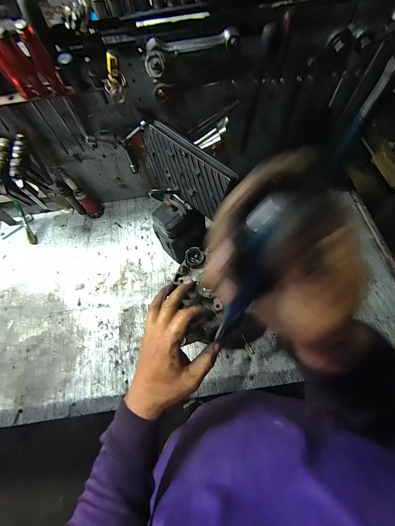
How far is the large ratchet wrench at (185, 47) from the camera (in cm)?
40.0
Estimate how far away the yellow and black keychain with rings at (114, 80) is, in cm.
40.6
